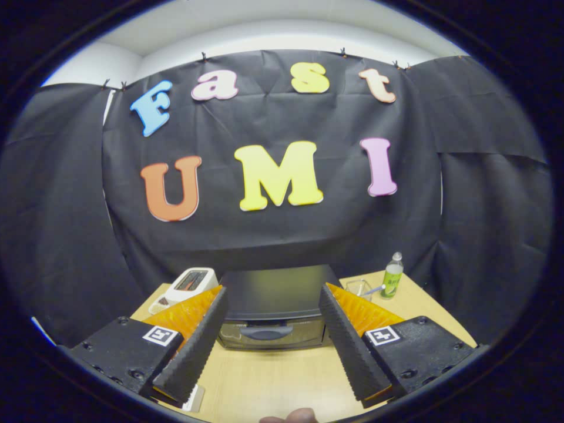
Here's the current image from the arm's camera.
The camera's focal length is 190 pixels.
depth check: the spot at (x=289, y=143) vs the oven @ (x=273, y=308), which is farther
It would be the spot at (x=289, y=143).
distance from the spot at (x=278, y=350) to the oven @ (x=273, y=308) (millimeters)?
It's about 170 millimeters.
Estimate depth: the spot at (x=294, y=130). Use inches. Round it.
Depth: 31 inches.
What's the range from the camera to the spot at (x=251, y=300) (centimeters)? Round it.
Roughly 38 centimeters from the viewpoint.
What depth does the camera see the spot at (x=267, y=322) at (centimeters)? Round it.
Depth: 32 centimeters.
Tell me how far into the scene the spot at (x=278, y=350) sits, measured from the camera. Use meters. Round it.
Depth: 0.36 meters.
